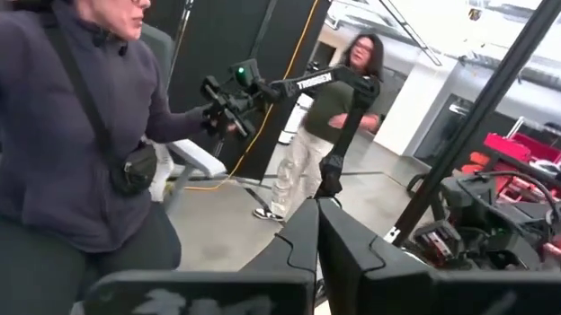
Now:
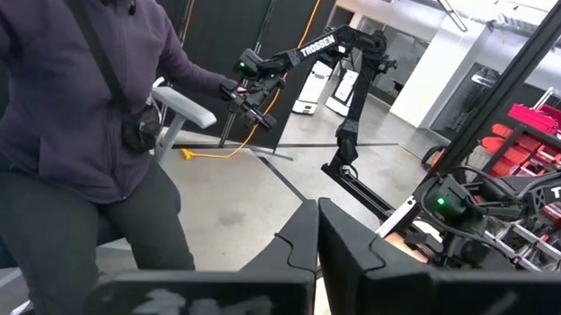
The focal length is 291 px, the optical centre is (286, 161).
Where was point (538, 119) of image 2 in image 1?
[511, 147]
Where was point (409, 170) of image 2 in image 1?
[394, 197]
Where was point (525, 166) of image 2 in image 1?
[503, 192]
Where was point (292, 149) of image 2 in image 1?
[278, 180]
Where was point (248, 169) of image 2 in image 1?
[234, 201]
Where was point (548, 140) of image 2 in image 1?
[522, 167]
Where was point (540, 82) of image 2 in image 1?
[512, 111]
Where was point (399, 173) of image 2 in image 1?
[384, 201]
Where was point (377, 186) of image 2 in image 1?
[362, 215]
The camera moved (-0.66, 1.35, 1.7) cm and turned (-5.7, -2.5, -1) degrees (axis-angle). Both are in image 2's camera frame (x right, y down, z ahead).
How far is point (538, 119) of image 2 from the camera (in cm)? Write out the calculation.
In image 1: (511, 147)
Lens distortion: small
Without the rotation = (511, 147) rotated by (5.7, 2.5, 1) degrees = (535, 121)
Parallax in x = 535 − 538 = -3 px, too small to triangulate
Depth by eye ≈ 205.4 cm
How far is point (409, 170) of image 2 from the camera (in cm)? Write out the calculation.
In image 1: (394, 197)
Lens distortion: small
Without the rotation = (394, 197) rotated by (5.7, 2.5, 1) degrees = (407, 170)
Parallax in x = 407 − 409 = -2 px, too small to triangulate
Depth by eye ≈ 392.8 cm
